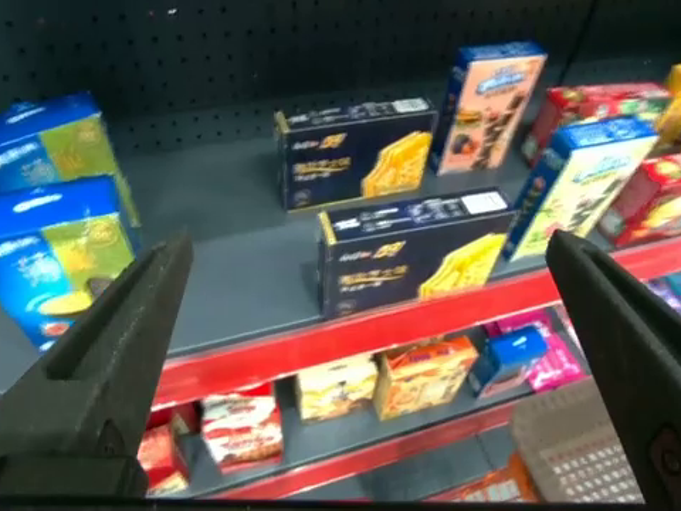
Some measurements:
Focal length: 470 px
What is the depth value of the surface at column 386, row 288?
16.4 inches
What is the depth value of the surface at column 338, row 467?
31.9 inches
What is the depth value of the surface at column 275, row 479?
30.4 inches
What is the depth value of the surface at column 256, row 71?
22.6 inches
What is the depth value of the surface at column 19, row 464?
2.3 inches
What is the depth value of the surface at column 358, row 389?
30.2 inches
